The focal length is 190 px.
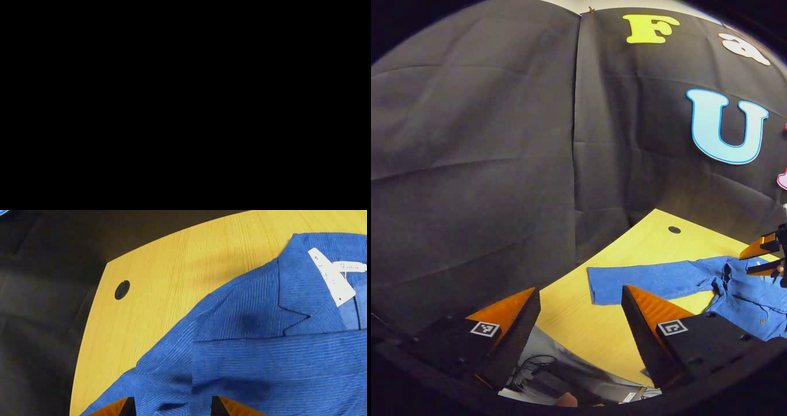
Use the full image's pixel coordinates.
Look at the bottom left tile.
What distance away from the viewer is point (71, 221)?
0.293 meters

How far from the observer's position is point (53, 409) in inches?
26.37

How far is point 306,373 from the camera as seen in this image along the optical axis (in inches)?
5.70

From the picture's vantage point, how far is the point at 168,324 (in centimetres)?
28.8

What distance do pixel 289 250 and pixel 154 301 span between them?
0.246m

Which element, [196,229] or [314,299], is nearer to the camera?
[314,299]

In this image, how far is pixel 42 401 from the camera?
24.86 inches

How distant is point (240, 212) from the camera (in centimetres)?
29.5

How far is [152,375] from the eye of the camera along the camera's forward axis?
25.6 centimetres

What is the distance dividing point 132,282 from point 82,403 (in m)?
0.354

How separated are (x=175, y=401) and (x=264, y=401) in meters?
0.117

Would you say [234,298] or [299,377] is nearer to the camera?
[299,377]

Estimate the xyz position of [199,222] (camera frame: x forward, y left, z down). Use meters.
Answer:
(0.343, -0.040, -0.217)

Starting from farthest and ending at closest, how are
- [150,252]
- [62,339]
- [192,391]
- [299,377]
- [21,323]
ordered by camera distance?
[62,339] > [21,323] > [150,252] > [192,391] > [299,377]

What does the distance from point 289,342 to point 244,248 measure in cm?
17.3

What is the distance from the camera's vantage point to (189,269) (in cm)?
31.1

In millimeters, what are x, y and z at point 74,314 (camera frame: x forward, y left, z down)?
(629, 425, 2)
